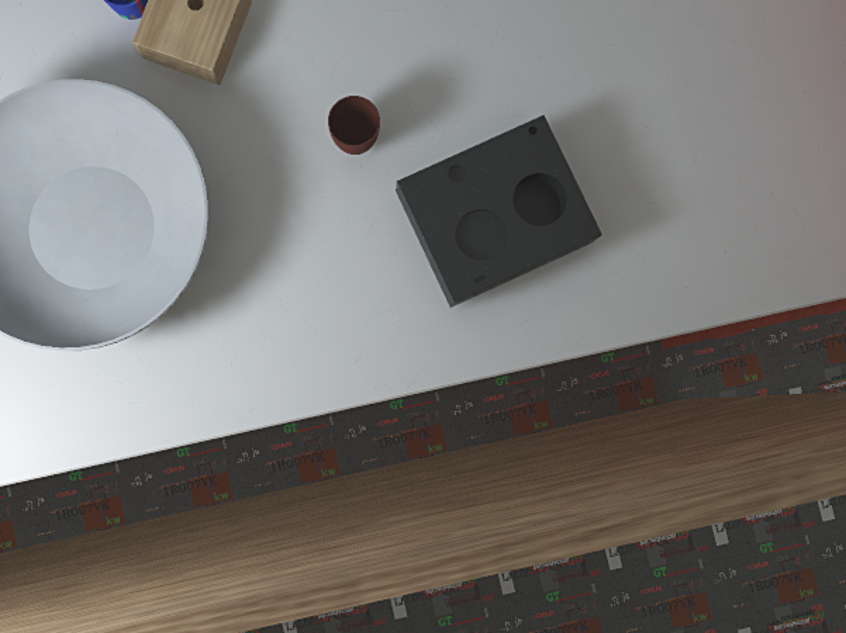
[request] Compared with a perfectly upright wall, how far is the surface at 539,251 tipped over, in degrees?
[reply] 90
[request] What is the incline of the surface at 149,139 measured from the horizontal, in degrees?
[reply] 38
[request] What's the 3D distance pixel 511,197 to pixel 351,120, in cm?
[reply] 17.6
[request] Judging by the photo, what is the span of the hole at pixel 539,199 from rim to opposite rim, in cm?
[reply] 5.0
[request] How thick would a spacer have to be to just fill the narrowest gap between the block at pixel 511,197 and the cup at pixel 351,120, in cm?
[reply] 4.2
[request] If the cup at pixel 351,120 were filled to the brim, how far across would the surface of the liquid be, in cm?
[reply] 4.6
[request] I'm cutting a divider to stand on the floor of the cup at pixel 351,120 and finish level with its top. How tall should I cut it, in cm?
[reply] 4.7
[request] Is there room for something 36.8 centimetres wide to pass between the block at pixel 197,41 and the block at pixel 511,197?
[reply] no
